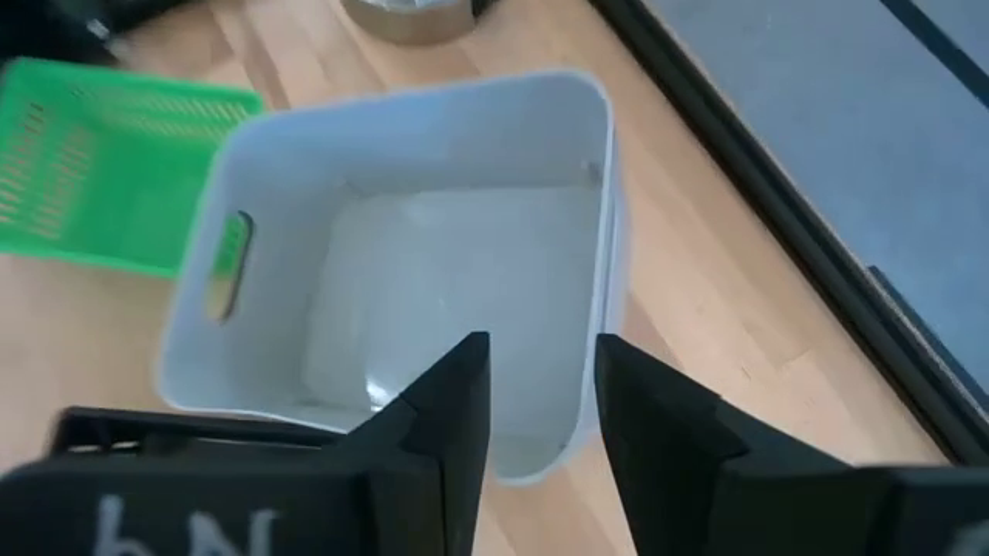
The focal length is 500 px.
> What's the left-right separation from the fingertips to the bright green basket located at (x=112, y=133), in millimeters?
Left by 260 millimeters
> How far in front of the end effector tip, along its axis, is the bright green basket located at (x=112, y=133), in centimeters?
24 centimeters
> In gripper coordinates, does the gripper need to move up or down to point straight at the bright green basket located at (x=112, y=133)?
Up
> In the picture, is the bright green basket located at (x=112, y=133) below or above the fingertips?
Above
